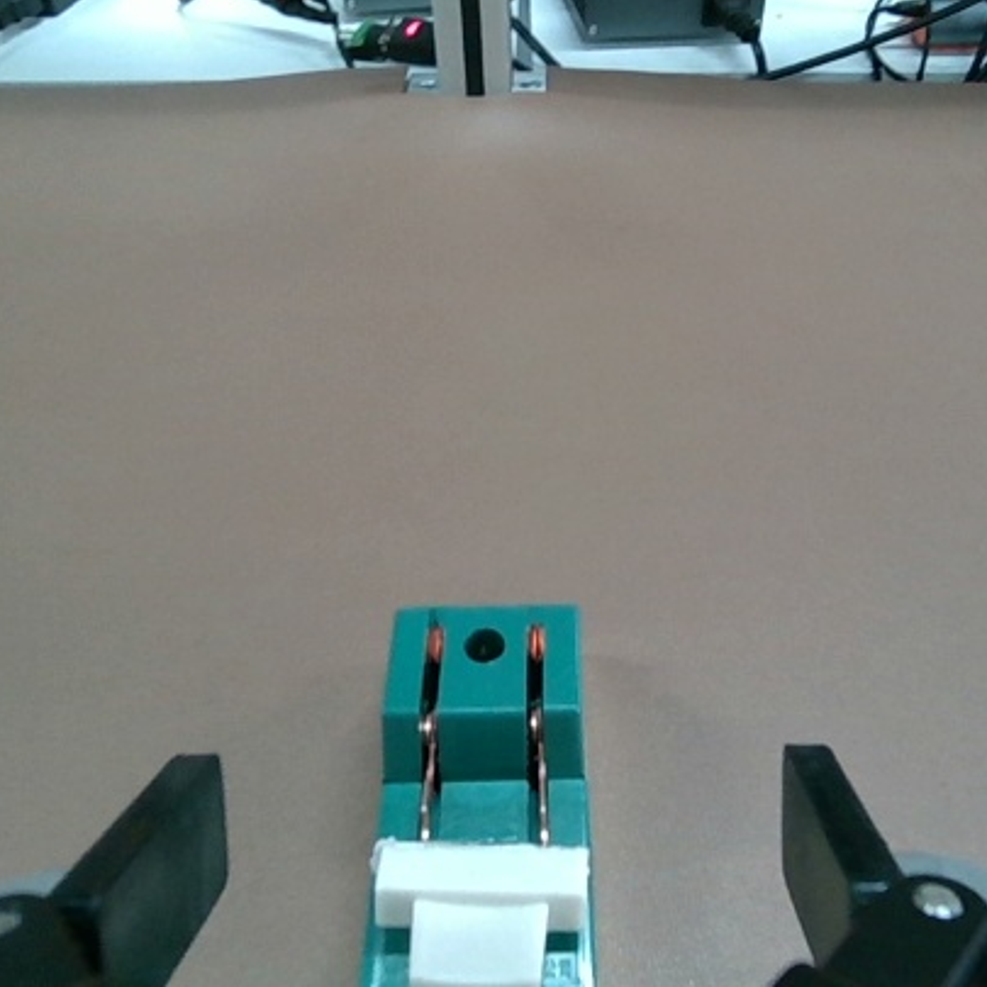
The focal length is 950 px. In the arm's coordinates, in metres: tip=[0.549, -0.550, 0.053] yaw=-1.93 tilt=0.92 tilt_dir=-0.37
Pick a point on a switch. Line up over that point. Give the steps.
Switch: pixel (483, 759)
Spot straight below the gripper: (514, 841)
Error right in the picture ≈ -0.007 m
Error up in the picture ≈ 0.016 m
Picture right, in the arm's axes = (cos(yaw), sin(yaw)) = (cos(-1.93), sin(-1.93)) = (-0.352, -0.936)
Picture up, in the arm's axes = (-sin(yaw), cos(yaw)) = (0.936, -0.352)
Move = error right * picture right + error up * picture up = -0.007 * (-0.352, -0.936) + 0.016 * (0.936, -0.352) = (0.017, 0.001) m
Target = tip + move = (0.549, -0.550) + (0.017, 0.001) = (0.566, -0.549) m
Distance to move = sqrt(0.017^2 + 0.001^2) = 0.017 m
Already lined up (within 0.02 m)? 0.017 < 0.02, so yes
